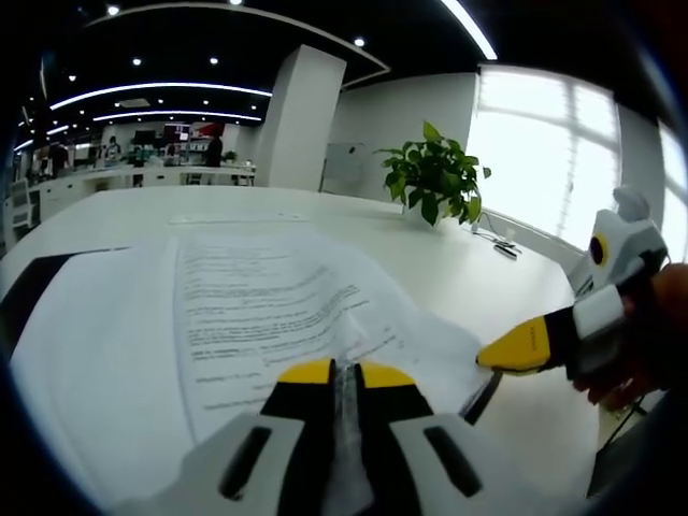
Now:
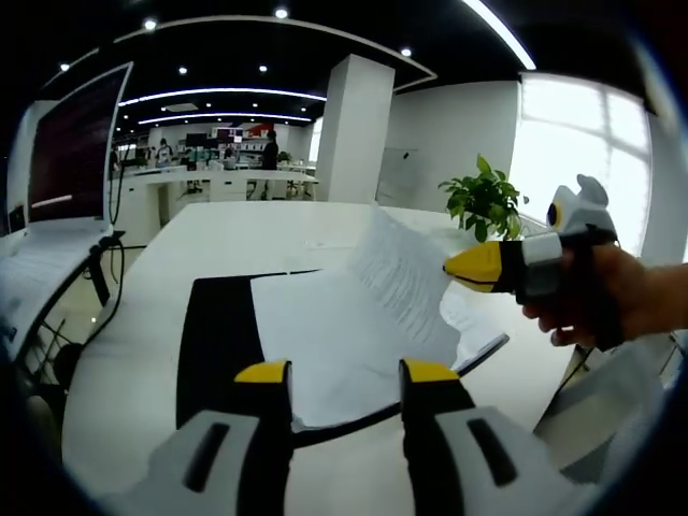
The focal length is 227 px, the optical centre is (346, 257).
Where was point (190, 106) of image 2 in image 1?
[143, 102]
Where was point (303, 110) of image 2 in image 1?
[253, 108]
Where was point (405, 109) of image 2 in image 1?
[355, 103]
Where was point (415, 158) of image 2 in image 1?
[361, 152]
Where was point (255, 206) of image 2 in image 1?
[156, 190]
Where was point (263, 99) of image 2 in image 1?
[214, 95]
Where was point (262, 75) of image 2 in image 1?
[213, 69]
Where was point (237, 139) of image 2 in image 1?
[183, 136]
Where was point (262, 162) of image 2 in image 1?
[206, 160]
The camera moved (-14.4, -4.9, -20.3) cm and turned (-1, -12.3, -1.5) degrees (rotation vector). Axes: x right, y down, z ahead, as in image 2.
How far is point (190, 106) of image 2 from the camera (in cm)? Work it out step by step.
Same point in image 1: (143, 102)
Lens distortion: too large to triangulate
Estimated depth ≈ 382.6 cm
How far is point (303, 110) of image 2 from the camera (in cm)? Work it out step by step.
Same point in image 1: (253, 108)
Lens distortion: too large to triangulate
Estimated depth ≈ 574.5 cm
